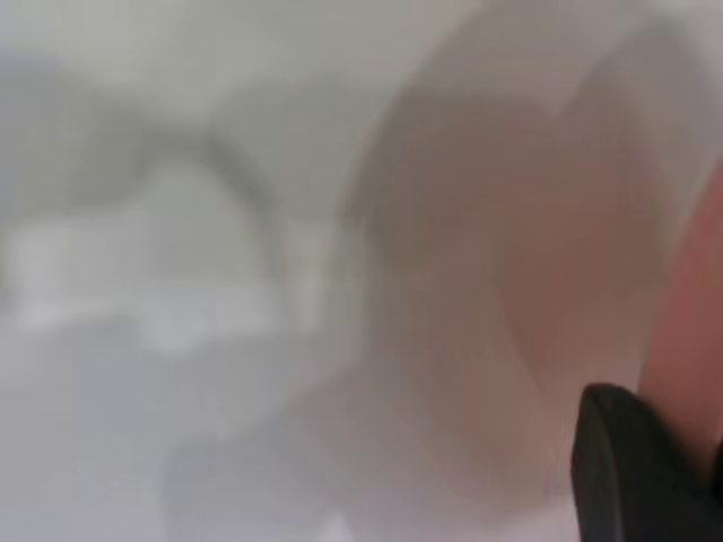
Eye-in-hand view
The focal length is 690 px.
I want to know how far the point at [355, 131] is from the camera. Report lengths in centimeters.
Roughly 14.9 cm.
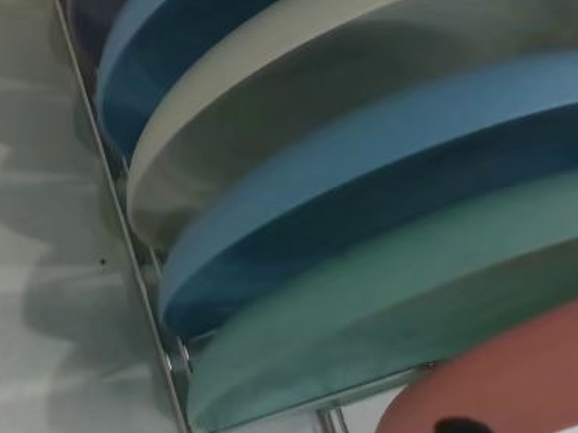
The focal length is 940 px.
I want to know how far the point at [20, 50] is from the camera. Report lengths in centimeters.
Roughly 32.4 cm.
